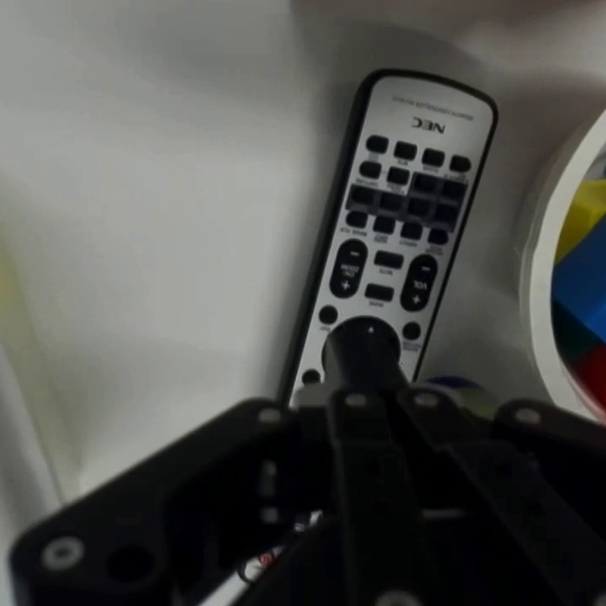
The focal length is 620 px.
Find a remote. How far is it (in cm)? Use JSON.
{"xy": [425, 119], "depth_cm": 21.1}
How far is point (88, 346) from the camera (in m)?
0.239
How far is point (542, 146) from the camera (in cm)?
24.0
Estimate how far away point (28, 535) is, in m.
0.089
